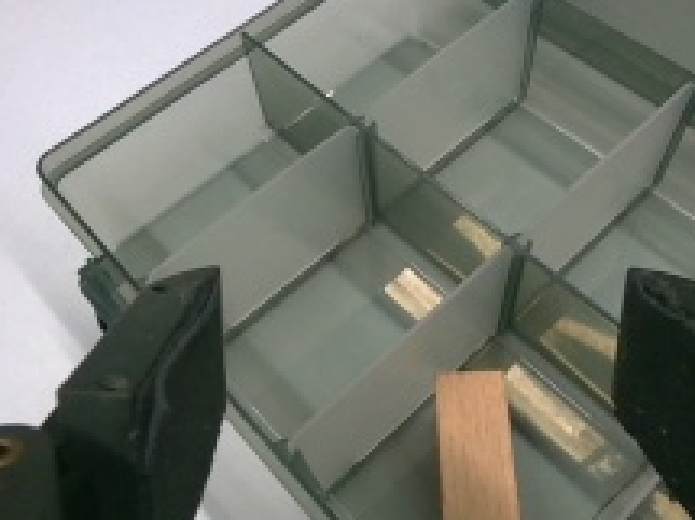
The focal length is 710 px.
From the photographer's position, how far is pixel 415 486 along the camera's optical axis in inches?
6.36

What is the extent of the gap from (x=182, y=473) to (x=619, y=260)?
0.144 m

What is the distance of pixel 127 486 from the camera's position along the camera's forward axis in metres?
0.065

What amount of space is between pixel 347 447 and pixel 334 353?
0.036 meters

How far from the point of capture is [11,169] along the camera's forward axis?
0.226 metres

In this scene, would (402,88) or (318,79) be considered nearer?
(402,88)

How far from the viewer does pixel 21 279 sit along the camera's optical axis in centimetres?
20.4

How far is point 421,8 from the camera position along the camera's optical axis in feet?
0.743

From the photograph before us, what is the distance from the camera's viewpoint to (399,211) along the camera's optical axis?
0.599ft

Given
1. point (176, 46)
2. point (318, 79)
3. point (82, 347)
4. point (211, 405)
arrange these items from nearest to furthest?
point (211, 405) < point (82, 347) < point (318, 79) < point (176, 46)

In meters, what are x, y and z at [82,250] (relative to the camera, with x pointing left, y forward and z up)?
(0.078, 0.207, 0.003)

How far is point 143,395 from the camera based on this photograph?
0.068 metres

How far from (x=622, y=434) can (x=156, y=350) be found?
12.5 cm

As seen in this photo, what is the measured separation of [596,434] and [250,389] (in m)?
0.085

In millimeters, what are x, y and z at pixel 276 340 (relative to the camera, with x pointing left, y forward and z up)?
(19, 185, -21)

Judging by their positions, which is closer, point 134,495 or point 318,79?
point 134,495

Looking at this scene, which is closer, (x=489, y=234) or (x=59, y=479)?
(x=59, y=479)

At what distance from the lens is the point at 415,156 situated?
0.198 meters

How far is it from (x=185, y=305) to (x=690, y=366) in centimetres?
6.1

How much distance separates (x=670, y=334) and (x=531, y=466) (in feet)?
0.286

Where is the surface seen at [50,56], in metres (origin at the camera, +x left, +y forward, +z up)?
(0.105, 0.252, 0.072)

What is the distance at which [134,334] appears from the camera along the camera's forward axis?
81 mm

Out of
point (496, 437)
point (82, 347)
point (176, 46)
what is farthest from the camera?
point (176, 46)
